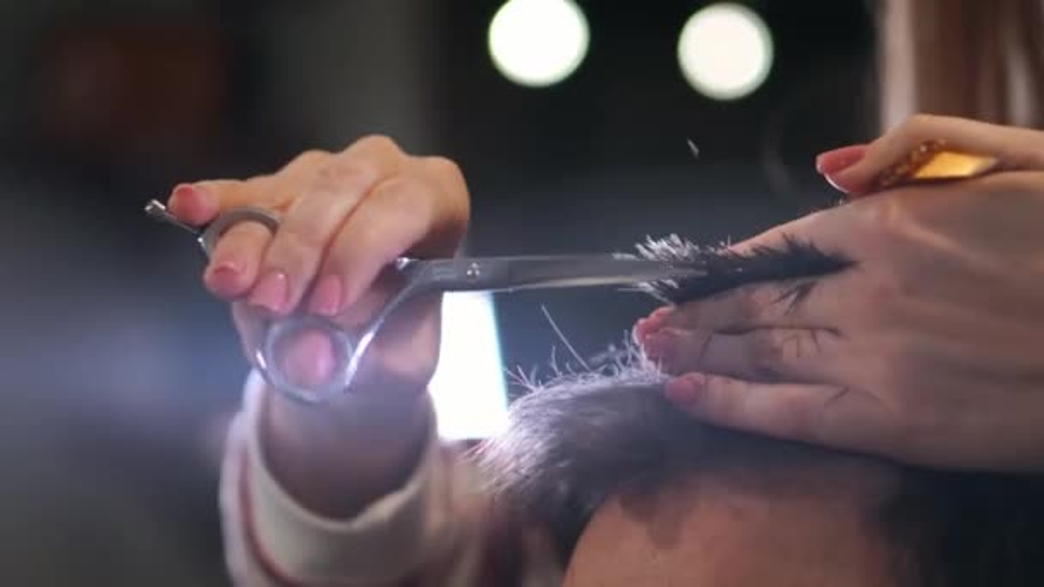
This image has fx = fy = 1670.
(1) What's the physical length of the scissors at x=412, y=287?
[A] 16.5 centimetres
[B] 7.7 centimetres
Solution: A
